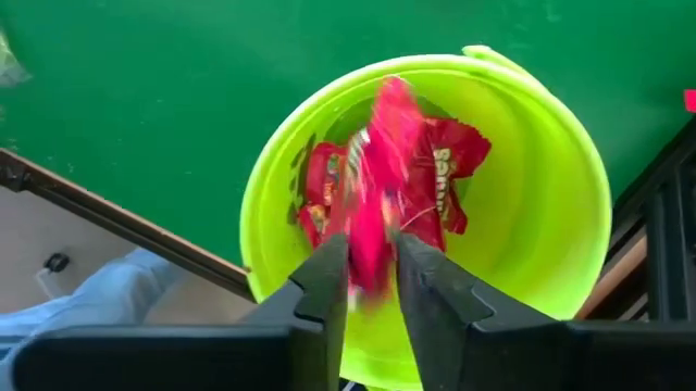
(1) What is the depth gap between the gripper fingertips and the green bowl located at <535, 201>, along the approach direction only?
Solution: About 0.065m along the axis.
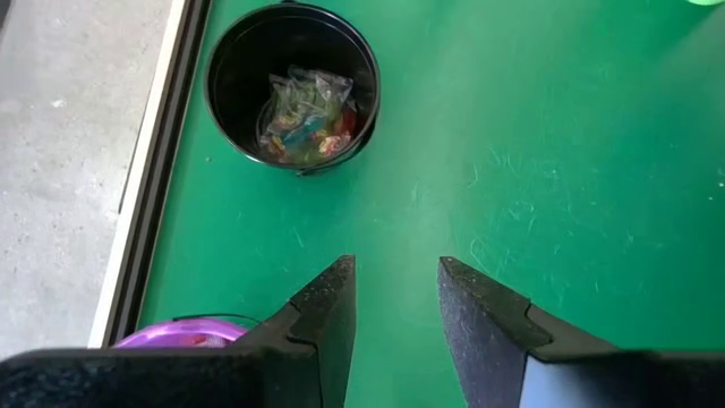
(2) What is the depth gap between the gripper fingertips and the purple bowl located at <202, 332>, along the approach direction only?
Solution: About 0.114m along the axis.
